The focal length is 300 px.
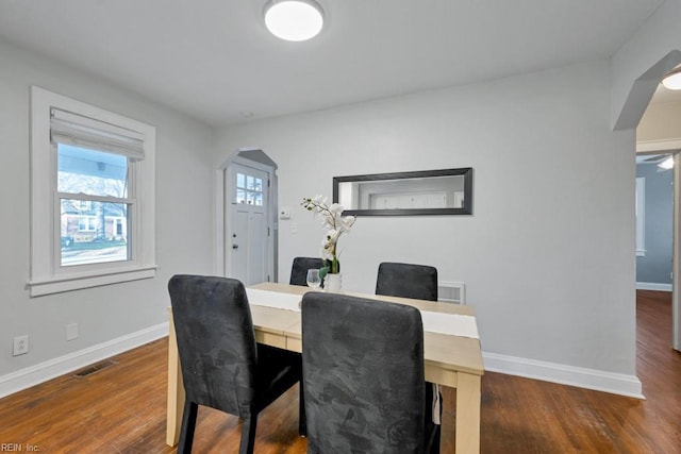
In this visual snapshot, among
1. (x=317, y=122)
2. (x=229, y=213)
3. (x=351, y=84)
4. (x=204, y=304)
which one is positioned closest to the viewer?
(x=204, y=304)

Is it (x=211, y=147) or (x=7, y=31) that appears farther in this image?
(x=211, y=147)

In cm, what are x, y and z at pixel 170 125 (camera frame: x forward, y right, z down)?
(318, -181, -108)

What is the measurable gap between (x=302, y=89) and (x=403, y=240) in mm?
1657

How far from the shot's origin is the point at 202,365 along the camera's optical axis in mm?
1356

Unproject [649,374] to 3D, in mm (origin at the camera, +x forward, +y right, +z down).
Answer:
(2330, 2414, 1155)

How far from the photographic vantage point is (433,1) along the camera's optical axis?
63.8 inches

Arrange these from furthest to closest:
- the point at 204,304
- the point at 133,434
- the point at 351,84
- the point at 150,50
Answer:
the point at 351,84 > the point at 150,50 > the point at 133,434 > the point at 204,304

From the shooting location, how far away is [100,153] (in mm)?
2604

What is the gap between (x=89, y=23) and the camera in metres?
1.83

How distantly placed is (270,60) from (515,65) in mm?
1842

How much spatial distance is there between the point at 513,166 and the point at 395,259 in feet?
4.13

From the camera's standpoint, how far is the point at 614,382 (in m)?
2.13

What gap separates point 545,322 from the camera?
2326mm

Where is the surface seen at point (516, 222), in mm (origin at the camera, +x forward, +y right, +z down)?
(2408, 1422, -34)

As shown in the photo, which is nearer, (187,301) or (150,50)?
(187,301)

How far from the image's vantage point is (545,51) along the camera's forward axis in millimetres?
2074

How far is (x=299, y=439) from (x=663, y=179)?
7.23 metres

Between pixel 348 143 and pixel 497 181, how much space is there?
55.7 inches

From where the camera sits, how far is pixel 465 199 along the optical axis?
8.39 ft

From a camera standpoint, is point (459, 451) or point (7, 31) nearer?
point (459, 451)

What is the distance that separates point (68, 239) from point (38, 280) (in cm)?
36

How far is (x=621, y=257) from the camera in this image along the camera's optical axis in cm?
215
